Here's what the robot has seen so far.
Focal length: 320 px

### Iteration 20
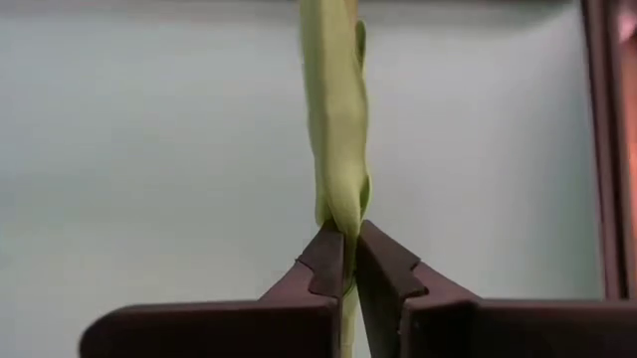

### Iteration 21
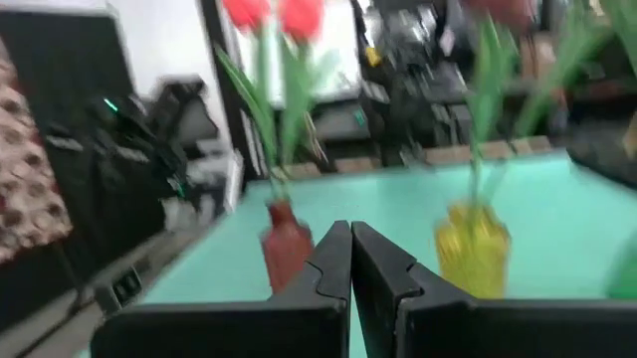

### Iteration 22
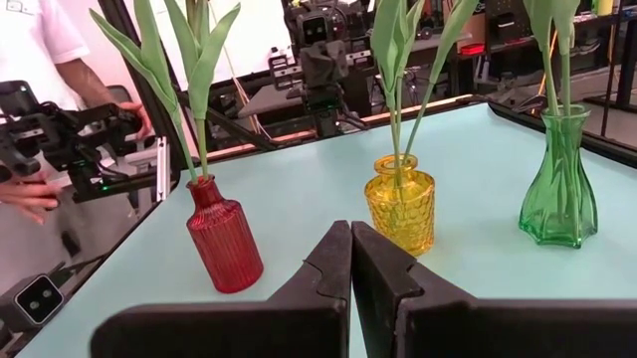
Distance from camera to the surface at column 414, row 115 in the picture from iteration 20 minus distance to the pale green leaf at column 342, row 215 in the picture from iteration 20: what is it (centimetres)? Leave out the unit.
10.7
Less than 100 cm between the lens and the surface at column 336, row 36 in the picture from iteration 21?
nope
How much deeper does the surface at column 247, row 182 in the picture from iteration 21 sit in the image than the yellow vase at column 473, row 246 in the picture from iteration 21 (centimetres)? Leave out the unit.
51.5
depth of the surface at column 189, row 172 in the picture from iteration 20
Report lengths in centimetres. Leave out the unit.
19.5
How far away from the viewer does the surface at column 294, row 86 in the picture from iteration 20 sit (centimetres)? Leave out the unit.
20.1
